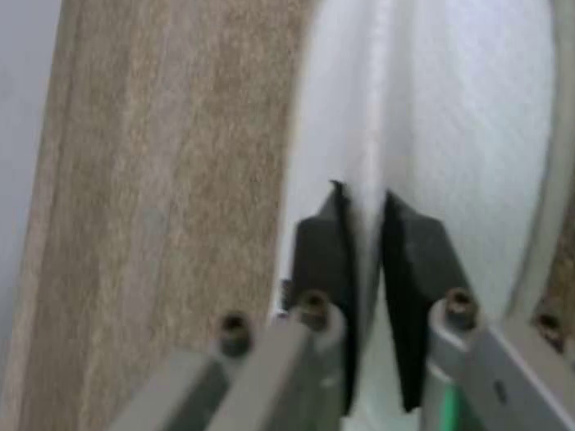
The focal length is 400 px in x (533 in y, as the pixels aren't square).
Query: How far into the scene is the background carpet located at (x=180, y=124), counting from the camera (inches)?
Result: 11.5 inches
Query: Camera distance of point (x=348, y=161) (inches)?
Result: 5.5 inches
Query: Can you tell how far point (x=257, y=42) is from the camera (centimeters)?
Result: 24.4 centimeters
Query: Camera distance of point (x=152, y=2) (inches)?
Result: 13.6 inches
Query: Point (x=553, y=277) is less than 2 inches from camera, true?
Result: No
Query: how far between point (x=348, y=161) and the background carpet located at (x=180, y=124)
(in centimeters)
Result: 18.5 centimeters
